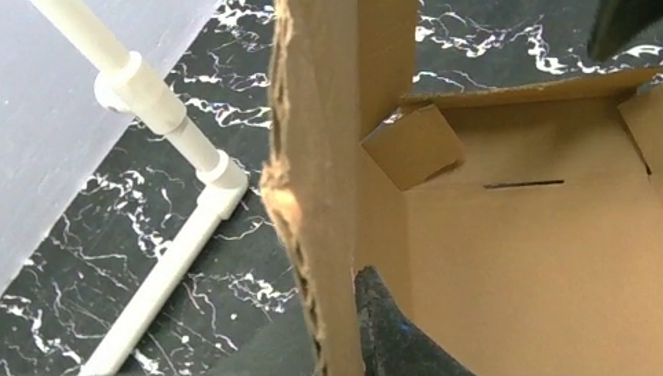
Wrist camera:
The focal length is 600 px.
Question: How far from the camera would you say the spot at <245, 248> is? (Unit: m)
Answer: 0.543 meters.

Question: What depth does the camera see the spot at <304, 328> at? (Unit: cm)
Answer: 9.8 centimeters.

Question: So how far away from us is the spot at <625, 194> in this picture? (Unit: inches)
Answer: 16.1 inches.

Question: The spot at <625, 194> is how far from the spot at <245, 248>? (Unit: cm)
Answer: 31.9 centimeters.

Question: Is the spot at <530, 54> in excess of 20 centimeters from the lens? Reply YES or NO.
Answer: YES.

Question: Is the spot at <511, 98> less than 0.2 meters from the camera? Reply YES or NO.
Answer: NO.

